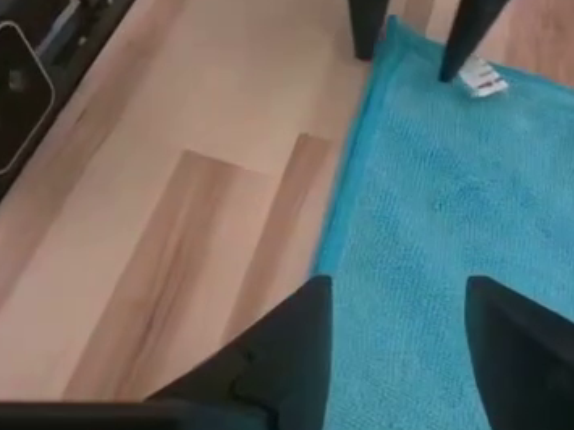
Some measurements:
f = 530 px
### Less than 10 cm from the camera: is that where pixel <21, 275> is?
No.

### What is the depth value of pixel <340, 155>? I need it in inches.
Roughly 9.5 in from the viewpoint.

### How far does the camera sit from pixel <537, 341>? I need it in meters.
It's about 0.071 m away.

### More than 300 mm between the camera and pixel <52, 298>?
No.

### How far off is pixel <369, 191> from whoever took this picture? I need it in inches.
The depth is 9.0 in.

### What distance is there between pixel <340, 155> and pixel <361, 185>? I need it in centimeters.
Roughly 1.9 cm in a straight line.

